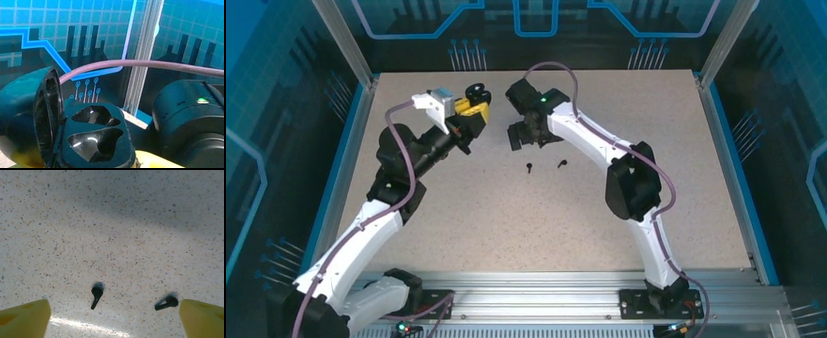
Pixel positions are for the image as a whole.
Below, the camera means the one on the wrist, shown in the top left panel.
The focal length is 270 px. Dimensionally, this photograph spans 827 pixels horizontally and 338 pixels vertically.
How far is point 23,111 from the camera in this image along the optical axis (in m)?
0.073

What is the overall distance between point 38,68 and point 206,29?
488mm

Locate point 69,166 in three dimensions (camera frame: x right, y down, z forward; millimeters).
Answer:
(-11, 21, 71)

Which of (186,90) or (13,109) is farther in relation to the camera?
(186,90)

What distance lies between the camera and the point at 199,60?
827 millimetres

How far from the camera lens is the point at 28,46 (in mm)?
612

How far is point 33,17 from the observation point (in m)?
0.593

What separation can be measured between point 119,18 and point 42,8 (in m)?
0.273

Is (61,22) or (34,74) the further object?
(61,22)

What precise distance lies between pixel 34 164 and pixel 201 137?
0.125 metres

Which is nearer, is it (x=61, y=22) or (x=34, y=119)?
(x=34, y=119)

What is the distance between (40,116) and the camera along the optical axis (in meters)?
0.082

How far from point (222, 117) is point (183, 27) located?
712mm

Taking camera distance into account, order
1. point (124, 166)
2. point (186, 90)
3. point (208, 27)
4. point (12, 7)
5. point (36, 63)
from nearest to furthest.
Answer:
1. point (124, 166)
2. point (186, 90)
3. point (12, 7)
4. point (36, 63)
5. point (208, 27)

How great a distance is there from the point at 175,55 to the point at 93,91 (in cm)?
28.5

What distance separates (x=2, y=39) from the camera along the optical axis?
55.6cm

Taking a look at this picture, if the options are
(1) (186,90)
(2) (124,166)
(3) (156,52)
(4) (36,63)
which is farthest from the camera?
(3) (156,52)

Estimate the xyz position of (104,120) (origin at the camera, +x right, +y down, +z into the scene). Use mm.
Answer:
(-3, 13, 100)

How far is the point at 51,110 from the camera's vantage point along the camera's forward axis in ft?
0.295

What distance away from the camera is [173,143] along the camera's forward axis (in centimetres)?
18.0

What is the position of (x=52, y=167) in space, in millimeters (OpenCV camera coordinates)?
(-17, 24, 78)

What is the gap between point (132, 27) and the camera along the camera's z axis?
34.32 inches

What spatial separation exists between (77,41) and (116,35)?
159 mm
